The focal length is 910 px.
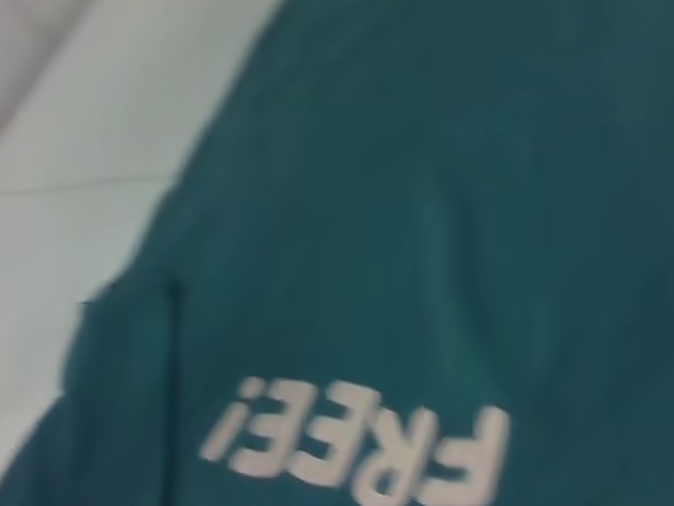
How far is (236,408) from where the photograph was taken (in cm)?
49.5

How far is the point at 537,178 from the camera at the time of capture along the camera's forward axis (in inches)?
18.77

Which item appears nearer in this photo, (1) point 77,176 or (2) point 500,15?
(2) point 500,15

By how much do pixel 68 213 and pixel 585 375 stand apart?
0.50m

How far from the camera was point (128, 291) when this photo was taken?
2.036ft

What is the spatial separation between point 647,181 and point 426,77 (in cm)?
19.6

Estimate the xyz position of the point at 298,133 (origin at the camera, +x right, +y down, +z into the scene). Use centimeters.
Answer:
(-2.7, -8.3, 63.7)

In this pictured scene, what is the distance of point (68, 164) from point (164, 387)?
0.34 meters

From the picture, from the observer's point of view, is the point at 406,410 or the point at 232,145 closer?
the point at 406,410

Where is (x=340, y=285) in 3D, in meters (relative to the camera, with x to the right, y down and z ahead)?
(0.002, 0.018, 0.510)

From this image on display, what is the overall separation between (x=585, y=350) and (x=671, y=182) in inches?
3.73

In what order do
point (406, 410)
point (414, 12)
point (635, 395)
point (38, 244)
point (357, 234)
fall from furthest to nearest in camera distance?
point (38, 244) > point (414, 12) > point (357, 234) > point (406, 410) > point (635, 395)

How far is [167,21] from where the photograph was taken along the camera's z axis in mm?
889

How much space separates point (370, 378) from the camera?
45.3cm

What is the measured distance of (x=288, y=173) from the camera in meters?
0.61

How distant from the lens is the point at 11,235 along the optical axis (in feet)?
2.59

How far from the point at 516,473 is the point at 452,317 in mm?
96

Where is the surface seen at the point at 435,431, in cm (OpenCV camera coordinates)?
(4.5, 8.1, 40.9)

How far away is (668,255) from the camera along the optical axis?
0.40 meters

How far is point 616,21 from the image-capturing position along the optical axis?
52.3cm

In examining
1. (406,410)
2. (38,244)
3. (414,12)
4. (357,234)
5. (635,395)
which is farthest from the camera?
(38,244)

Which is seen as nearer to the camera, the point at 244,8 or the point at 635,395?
the point at 635,395

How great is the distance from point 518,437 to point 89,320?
0.35m
